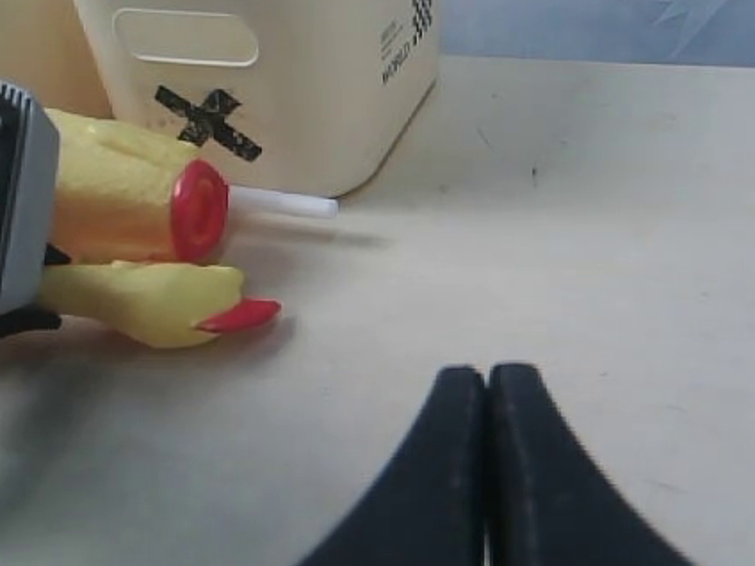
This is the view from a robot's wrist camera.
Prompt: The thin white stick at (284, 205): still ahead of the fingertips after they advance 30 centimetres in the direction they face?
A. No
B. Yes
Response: B.

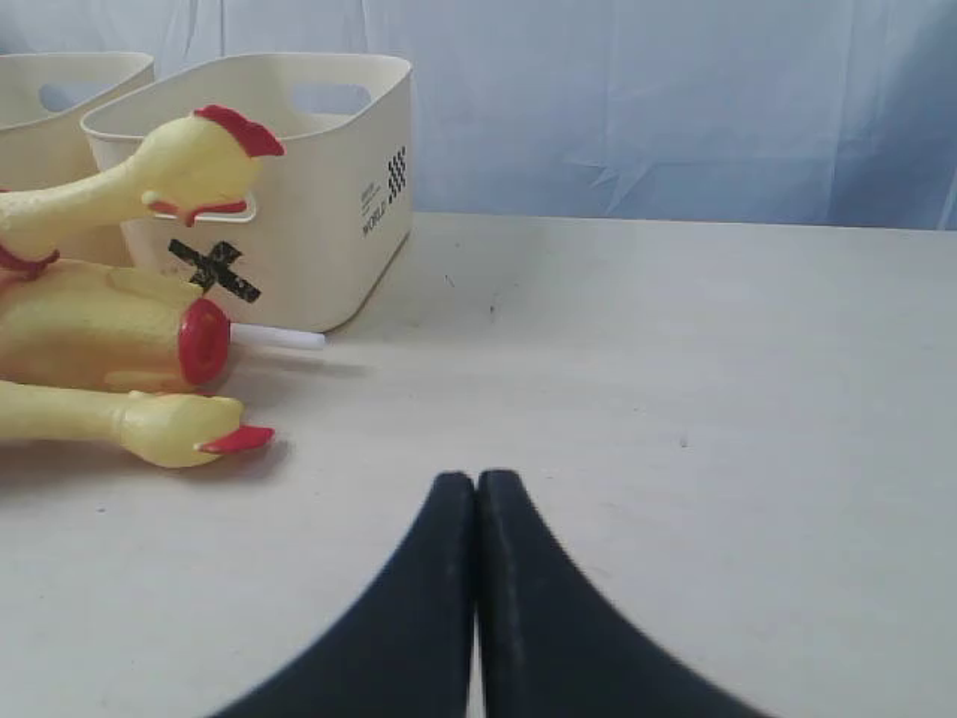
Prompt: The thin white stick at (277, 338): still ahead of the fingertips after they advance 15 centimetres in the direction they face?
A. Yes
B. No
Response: A.

